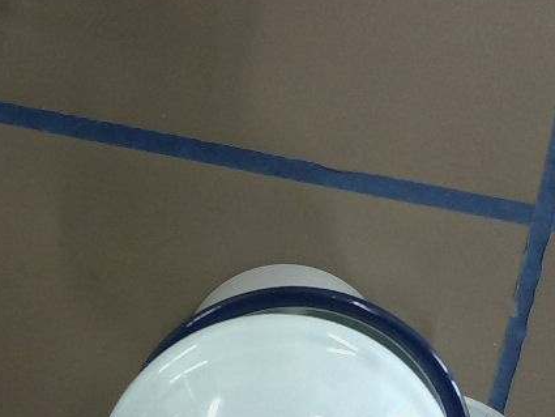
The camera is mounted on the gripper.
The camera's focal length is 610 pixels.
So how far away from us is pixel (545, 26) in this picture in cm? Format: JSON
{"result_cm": 27.7}
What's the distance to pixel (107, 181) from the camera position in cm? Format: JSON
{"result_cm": 27.6}
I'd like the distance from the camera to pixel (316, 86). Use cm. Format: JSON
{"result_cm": 27.6}
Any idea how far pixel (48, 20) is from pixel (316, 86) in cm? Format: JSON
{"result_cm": 12.4}
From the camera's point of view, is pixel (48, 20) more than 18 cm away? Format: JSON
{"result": true}
